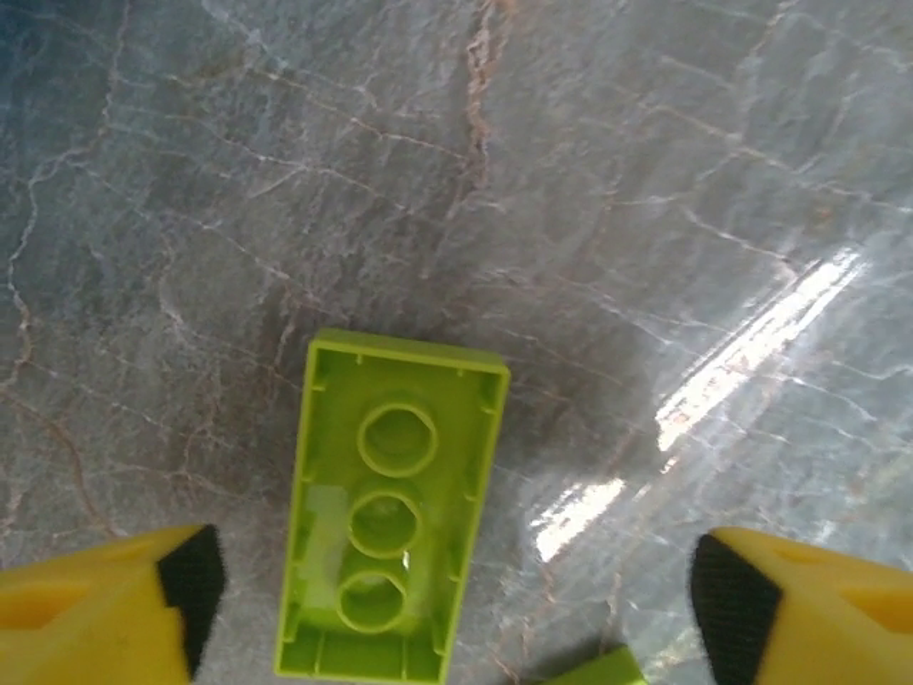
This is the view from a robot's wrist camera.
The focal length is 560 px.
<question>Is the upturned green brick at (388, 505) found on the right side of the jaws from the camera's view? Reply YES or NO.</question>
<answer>NO</answer>
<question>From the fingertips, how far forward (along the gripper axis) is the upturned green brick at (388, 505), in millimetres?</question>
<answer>11mm or so.</answer>
